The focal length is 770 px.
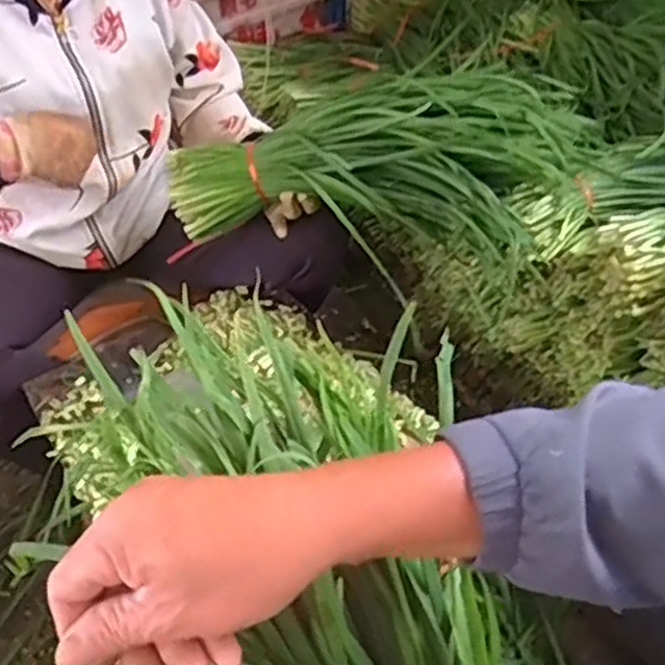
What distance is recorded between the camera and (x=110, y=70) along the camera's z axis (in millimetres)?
974

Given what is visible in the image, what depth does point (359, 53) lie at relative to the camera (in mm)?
1488

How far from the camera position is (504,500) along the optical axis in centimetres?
32.8

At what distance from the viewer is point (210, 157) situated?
96.4 cm

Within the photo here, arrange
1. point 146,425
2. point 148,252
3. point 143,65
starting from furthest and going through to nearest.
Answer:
point 148,252
point 143,65
point 146,425

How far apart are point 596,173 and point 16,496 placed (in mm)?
957

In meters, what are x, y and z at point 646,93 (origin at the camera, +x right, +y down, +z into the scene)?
(0.491, -0.373, 1.216)

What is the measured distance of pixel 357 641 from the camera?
0.467 m

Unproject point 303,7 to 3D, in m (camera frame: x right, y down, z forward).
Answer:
(-0.062, -0.687, 1.643)

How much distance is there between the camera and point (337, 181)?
0.910 metres

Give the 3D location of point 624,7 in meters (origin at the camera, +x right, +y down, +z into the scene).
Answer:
(0.525, -0.582, 1.401)

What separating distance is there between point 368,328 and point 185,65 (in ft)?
1.933

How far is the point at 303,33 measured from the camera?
1.679 metres

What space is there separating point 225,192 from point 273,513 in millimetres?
701

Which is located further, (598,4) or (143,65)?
(598,4)

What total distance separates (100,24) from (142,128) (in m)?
0.137

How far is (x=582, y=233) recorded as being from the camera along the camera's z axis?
36.66 inches

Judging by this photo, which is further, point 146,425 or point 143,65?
point 143,65

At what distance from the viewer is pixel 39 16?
0.930 meters

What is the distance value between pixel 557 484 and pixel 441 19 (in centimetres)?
137.6

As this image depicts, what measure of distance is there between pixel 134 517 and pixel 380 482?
106 millimetres

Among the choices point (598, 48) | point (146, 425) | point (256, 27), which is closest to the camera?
point (146, 425)
